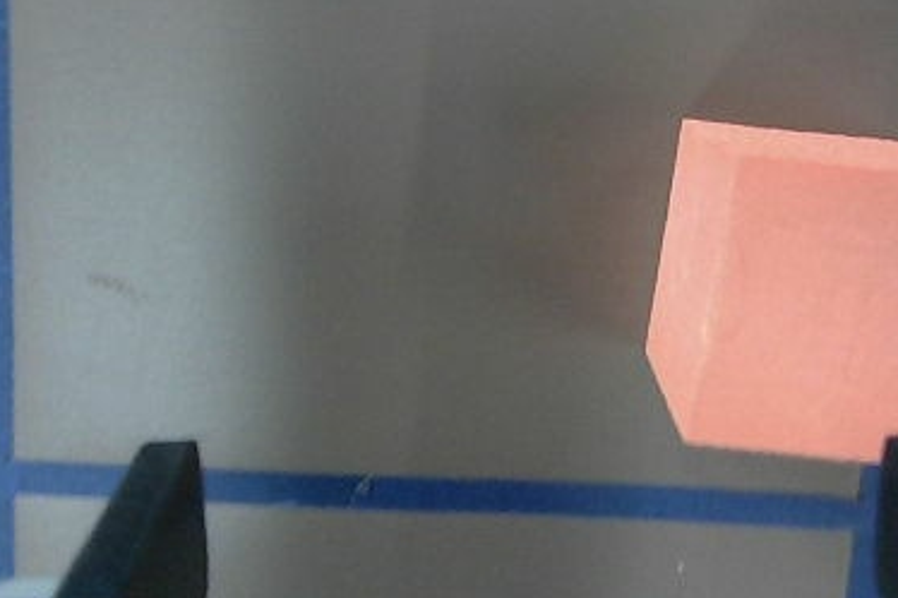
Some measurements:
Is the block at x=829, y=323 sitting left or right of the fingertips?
right
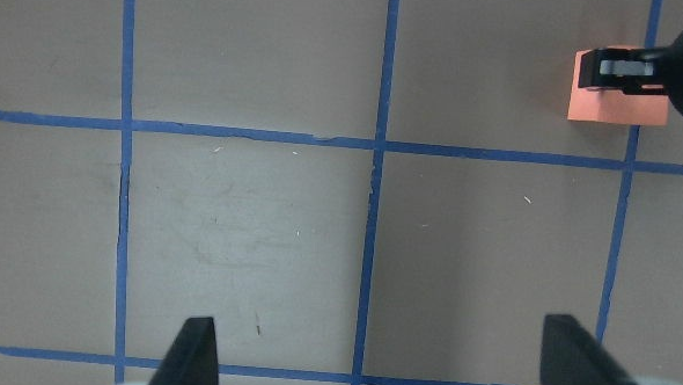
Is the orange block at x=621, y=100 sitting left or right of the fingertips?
right
